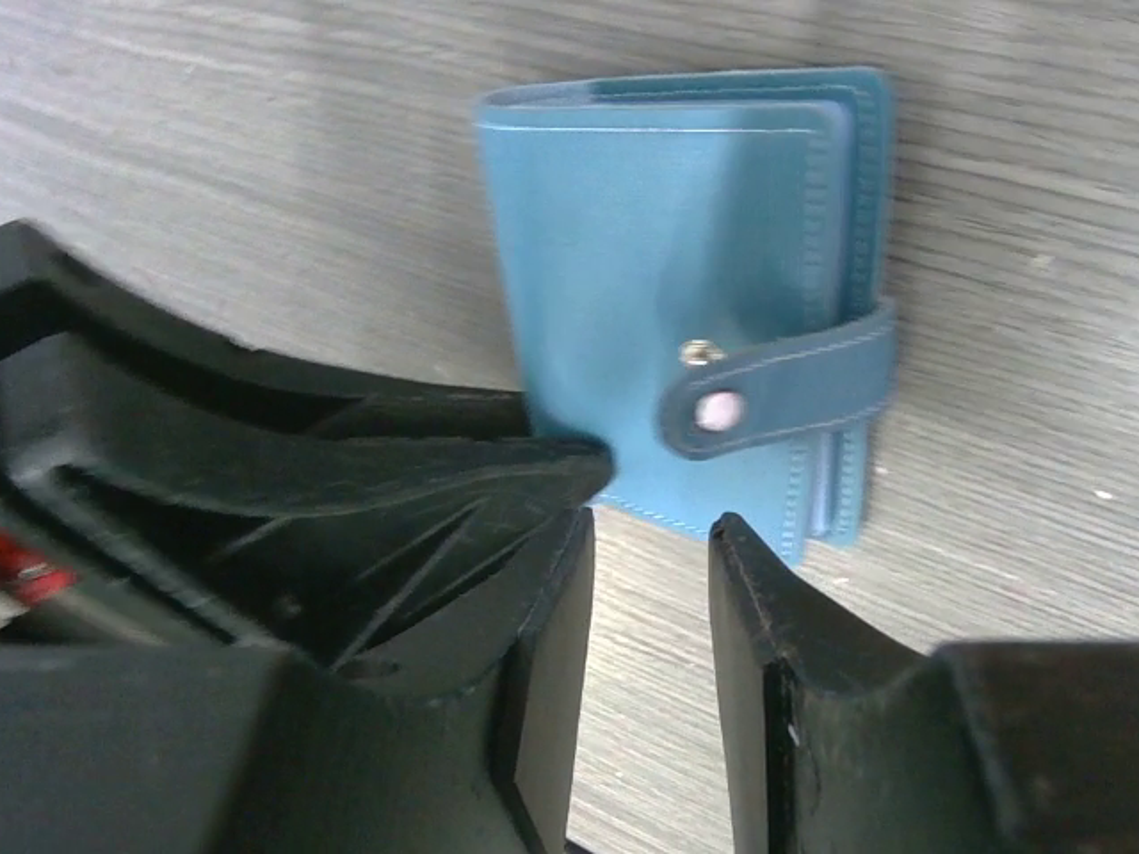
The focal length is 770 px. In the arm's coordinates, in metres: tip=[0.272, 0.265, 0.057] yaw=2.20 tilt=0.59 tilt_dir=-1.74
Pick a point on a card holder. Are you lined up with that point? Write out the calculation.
Card holder: pixel (689, 187)
Where the gripper would land: (706, 460)
Gap right in the picture ≈ -0.002 m
Gap up in the picture ≈ 0.061 m
Picture right, in the arm's axes = (cos(yaw), sin(yaw)) = (cos(2.20), sin(2.20)) = (-0.589, 0.808)
Picture up, in the arm's axes = (-sin(yaw), cos(yaw)) = (-0.808, -0.589)
Move = gap right · picture right + gap up · picture up = -0.002 · (-0.589, 0.808) + 0.061 · (-0.808, -0.589) = (-0.048, -0.038) m
Target = tip + move = (0.272, 0.265) + (-0.048, -0.038) = (0.224, 0.227) m
Distance to move = √((-0.048)² + (-0.038)²) = 0.061 m
Lined up (within 0.02 m)? 0.061 ≥ 0.02, so no
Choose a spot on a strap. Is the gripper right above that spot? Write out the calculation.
Strap: pixel (810, 383)
Where the gripper would land: (706, 460)
Gap right in the picture ≈ 0.026 m
Gap up in the picture ≈ 0.029 m
Picture right, in the arm's axes = (cos(yaw), sin(yaw)) = (cos(2.20), sin(2.20)) = (-0.589, 0.808)
Picture up, in the arm's axes = (-sin(yaw), cos(yaw)) = (-0.808, -0.589)
Move = gap right · picture right + gap up · picture up = 0.026 · (-0.589, 0.808) + 0.029 · (-0.808, -0.589) = (-0.039, 0.004) m
Target = tip + move = (0.272, 0.265) + (-0.039, 0.004) = (0.233, 0.269) m
Distance to move = √((-0.039)² + 0.004²) = 0.039 m
Lined up (within 0.02 m)? 0.039 ≥ 0.02, so no
